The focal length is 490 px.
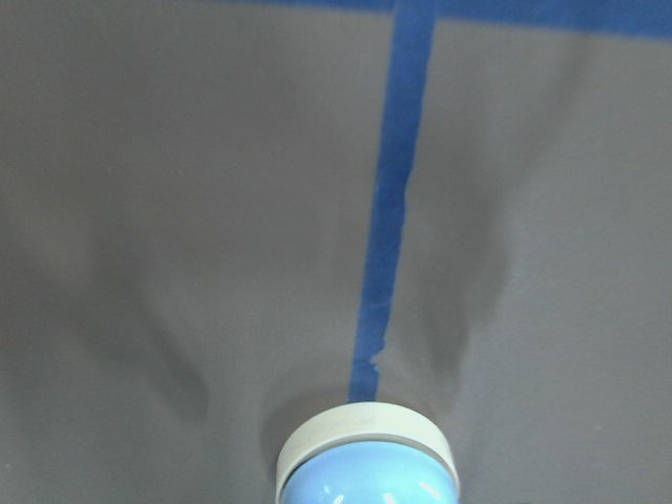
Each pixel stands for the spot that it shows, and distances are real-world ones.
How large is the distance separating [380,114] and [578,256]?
75 mm

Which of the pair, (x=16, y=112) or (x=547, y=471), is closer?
(x=16, y=112)

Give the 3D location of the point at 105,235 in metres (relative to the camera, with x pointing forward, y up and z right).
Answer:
(0.139, 0.005, -0.066)

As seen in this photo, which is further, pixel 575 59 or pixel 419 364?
pixel 419 364

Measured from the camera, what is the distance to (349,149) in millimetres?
131

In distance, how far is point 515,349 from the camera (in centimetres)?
16.1

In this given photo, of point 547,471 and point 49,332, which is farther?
point 547,471

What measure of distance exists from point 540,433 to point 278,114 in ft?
0.470

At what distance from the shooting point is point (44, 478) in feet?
0.586

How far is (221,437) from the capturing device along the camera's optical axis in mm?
173

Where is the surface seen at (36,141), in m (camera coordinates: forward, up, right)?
(0.127, 0.030, -0.078)

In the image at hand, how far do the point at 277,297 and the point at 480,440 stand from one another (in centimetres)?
9.3

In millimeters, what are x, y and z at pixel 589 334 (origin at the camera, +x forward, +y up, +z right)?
(159, -26, 83)

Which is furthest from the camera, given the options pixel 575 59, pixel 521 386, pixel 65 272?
pixel 521 386

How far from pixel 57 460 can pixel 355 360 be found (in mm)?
115

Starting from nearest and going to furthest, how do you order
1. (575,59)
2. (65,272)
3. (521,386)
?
(575,59) → (65,272) → (521,386)

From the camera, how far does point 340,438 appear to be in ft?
0.496

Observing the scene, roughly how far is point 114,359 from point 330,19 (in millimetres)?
121

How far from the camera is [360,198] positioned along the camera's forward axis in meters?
0.137

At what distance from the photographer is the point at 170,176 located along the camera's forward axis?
132 millimetres

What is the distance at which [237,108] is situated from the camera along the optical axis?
0.411ft

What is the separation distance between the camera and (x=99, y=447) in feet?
0.568

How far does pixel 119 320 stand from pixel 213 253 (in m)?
0.039
